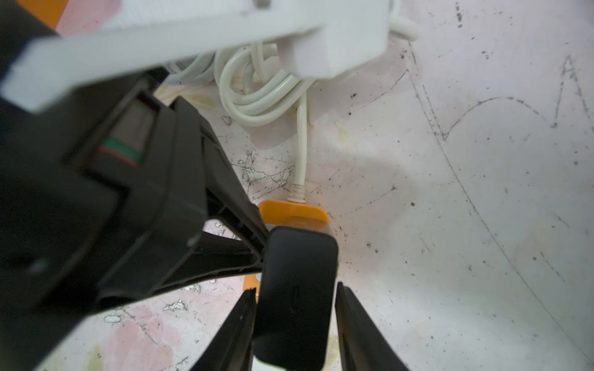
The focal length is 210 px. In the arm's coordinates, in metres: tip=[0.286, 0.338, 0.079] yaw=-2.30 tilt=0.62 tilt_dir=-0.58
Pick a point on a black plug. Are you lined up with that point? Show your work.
Black plug: pixel (295, 295)
Going straight down, the gripper lands at: (295, 300)
Error right in the image ≈ 0.002 m
Error up in the image ≈ 0.006 m
Image right, in the arm's axes = (cos(yaw), sin(yaw)) = (cos(-2.30), sin(-2.30)) = (-0.666, -0.746)
Image up, in the arm's axes = (-sin(yaw), cos(yaw)) = (0.746, -0.666)
Move = error right × image right + error up × image up = 0.002 × (-0.666, -0.746) + 0.006 × (0.746, -0.666) = (0.003, -0.005) m
Goal = tip + move = (0.286, 0.338) + (0.003, -0.005) = (0.289, 0.333) m
Distance to move = √(0.003² + (-0.005)²) = 0.006 m
Lined up (within 0.02 m)? 0.006 < 0.02, so yes
